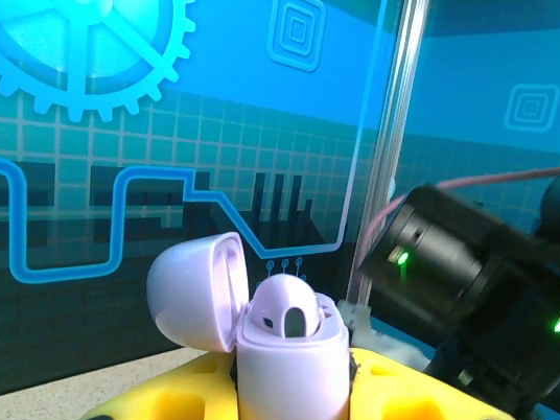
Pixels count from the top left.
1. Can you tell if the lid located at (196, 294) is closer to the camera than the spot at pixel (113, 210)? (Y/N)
Y.
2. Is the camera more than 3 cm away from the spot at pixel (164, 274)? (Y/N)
Y.
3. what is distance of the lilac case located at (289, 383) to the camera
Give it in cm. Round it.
6 cm.
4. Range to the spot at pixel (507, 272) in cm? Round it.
The camera is 21 cm from the spot at pixel (507, 272).
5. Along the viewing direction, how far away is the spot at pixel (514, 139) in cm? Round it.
Looks like 69 cm.
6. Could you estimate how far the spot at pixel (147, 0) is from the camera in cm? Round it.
It's 52 cm away.
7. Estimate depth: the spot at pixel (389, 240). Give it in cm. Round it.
22 cm.
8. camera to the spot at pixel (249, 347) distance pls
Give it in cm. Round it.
It's 6 cm away.
